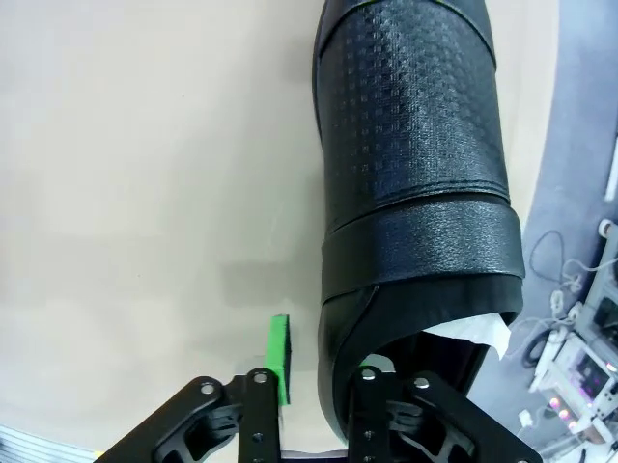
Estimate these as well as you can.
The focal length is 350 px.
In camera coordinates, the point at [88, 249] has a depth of 6.8 inches.
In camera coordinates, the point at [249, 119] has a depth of 6.2 inches.
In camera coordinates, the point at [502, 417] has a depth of 73.4 inches.
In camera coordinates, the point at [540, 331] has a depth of 60.9 inches.
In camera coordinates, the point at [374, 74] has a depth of 4.4 inches.
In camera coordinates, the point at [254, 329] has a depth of 8.2 inches.
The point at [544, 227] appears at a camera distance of 50.7 inches.
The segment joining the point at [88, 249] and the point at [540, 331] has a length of 78.5 inches.
